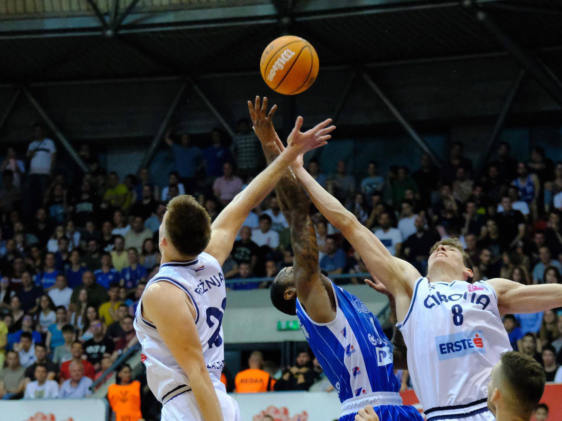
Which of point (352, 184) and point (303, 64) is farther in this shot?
point (352, 184)

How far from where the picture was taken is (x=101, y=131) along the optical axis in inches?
843

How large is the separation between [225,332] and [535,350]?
20.2 ft

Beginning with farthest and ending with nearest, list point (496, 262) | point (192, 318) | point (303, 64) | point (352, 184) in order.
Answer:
point (352, 184), point (496, 262), point (303, 64), point (192, 318)

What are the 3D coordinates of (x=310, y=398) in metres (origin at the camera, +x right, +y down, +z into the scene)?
(0.41, 2.62, 11.09)

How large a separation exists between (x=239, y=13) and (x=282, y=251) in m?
5.28

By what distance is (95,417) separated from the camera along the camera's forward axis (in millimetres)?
12028

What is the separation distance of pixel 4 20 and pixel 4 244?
16.5 feet

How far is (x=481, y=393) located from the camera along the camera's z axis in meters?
4.80

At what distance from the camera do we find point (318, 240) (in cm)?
1530

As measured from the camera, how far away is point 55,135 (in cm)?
2126

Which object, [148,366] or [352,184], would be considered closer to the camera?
[148,366]

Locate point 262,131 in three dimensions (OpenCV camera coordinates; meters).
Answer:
(-0.14, -0.58, 5.86)

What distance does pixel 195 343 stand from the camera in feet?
13.8

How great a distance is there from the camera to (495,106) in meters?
18.6

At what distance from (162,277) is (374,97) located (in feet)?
52.4

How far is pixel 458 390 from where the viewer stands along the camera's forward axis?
15.8ft

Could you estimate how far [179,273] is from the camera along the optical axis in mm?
4396

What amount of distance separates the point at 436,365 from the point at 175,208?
6.22 ft

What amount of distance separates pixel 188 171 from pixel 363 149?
4.40 m

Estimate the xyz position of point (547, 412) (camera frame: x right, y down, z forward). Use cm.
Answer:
(326, 248, 977)

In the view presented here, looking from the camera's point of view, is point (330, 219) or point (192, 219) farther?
point (330, 219)

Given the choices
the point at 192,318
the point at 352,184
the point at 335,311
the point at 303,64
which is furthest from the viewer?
the point at 352,184
